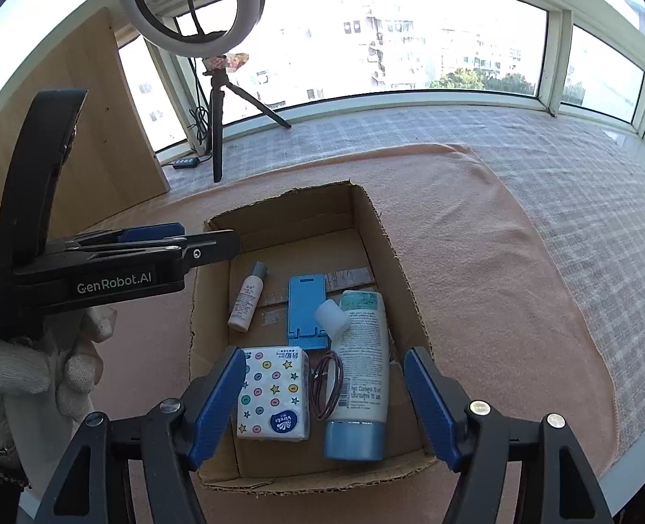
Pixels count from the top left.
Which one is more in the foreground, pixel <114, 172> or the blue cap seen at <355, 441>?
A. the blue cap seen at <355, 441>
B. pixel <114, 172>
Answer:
A.
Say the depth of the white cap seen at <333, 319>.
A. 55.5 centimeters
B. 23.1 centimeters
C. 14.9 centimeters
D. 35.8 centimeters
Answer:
B.
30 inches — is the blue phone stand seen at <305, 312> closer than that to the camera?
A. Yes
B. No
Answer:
A.
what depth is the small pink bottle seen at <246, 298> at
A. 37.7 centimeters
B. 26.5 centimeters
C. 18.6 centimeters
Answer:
B.
